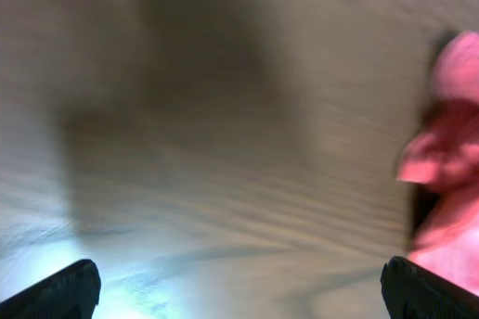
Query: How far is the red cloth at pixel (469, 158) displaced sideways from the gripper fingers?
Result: Probably 16.7 cm to the right.
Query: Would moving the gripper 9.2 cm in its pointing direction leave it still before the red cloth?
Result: Yep.
